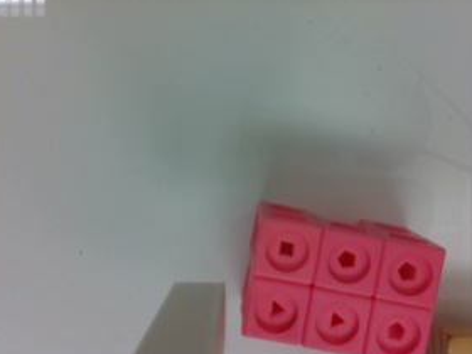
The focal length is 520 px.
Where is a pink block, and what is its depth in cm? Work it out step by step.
Location: (337, 316)
Endpoints: (309, 317), (367, 328)
Size in pixels = √((367 − 309)² + (328 − 317)²) = 59 px
Real size ≈ 1.9 cm
Depth = focal length × real size ÷ size in pixels = 520 × 1.9 ÷ 59 = 16.7 cm
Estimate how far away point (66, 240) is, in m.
0.200
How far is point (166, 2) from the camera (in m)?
0.197
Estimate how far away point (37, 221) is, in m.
0.200
